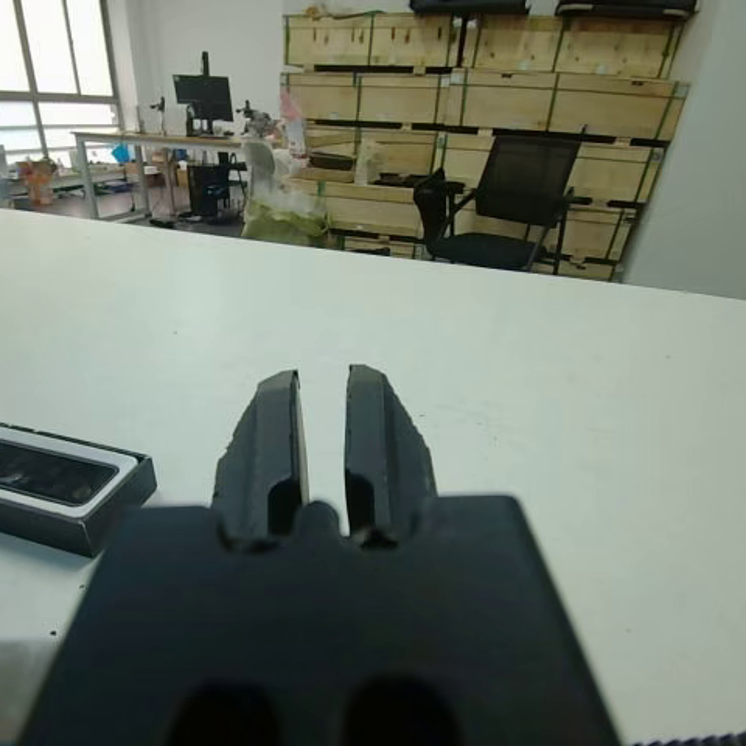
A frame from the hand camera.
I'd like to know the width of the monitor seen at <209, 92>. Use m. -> Just about 0.390 m.
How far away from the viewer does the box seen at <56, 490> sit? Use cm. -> Looks like 20.6 cm.
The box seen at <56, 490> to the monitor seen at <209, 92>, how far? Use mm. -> I get 4034 mm.
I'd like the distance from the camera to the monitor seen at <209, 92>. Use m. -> Looks like 3.415 m.
